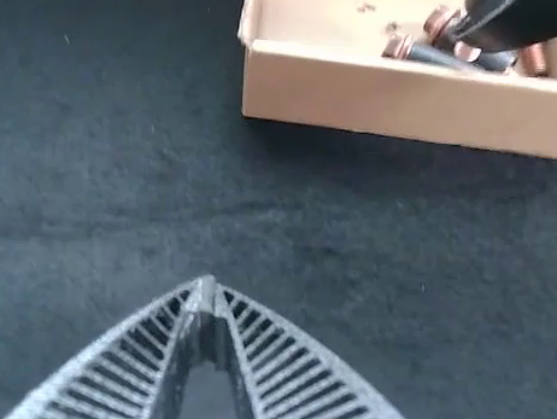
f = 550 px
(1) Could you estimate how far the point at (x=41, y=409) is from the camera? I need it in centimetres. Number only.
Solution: 8.3
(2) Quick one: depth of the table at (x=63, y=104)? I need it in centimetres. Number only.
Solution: 21.8
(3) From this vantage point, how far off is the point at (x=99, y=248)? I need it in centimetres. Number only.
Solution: 19.1
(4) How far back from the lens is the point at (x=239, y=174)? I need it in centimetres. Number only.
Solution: 21.8
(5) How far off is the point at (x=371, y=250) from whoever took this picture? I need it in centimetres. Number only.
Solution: 21.2
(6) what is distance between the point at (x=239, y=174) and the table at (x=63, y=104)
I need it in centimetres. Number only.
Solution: 7.7
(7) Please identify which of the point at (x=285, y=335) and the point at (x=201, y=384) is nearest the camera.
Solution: point at (x=285, y=335)
